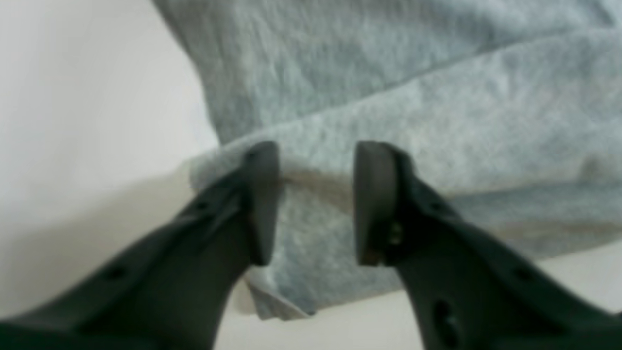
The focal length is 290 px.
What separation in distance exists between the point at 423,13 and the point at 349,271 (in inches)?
6.08

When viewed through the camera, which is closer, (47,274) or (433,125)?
(433,125)

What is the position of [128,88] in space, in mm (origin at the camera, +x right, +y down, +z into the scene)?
(-112, -53, 182)

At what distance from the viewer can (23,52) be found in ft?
0.623

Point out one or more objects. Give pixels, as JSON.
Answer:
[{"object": "t-shirt", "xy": [429, 89]}]

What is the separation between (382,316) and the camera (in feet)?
0.599

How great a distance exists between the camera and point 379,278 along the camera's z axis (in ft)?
0.583

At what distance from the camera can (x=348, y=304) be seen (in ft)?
0.604

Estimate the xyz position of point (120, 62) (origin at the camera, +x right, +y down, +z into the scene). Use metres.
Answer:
(-0.115, -0.068, 0.180)

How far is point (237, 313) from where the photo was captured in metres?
0.198

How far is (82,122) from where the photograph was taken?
19.1 centimetres

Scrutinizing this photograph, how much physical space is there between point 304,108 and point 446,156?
0.273ft

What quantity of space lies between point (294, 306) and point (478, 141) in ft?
0.487

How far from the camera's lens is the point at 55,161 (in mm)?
199

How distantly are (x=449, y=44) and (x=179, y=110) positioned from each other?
0.161 m

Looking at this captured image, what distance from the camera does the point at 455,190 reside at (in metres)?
0.150
